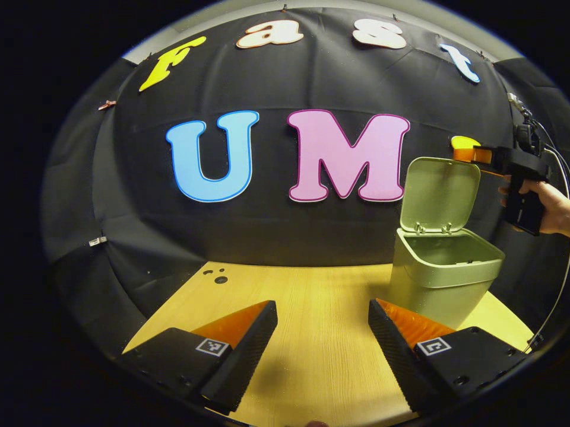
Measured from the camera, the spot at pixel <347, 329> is 38.0 cm away.
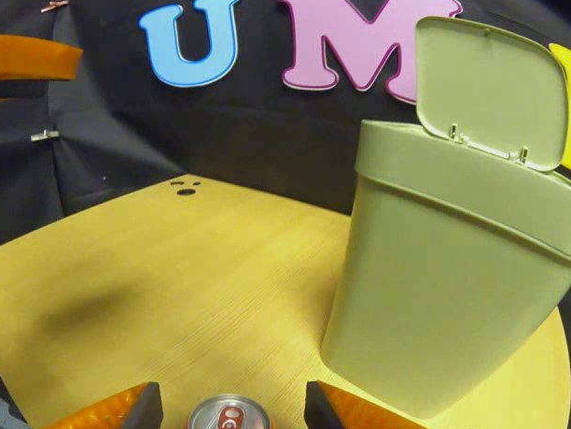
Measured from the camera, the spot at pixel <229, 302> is 38.7 cm away.
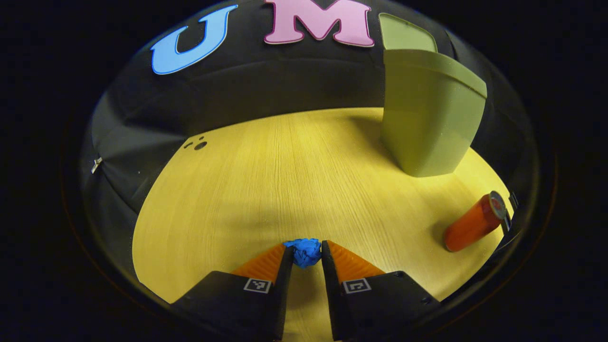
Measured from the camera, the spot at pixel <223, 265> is 16.0 cm away.
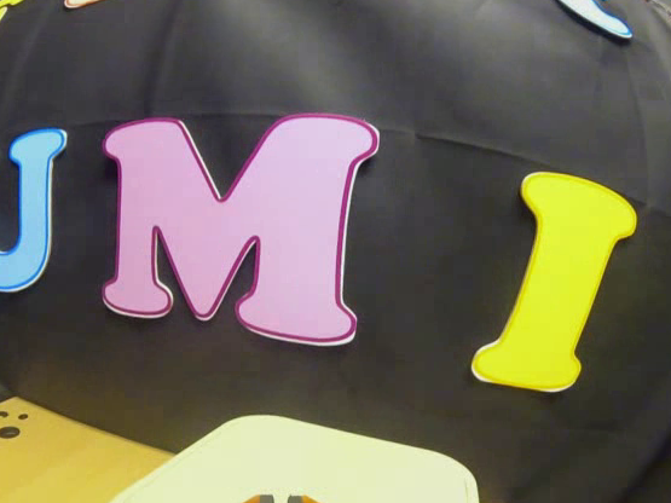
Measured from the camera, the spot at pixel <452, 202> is 41.6 cm away.
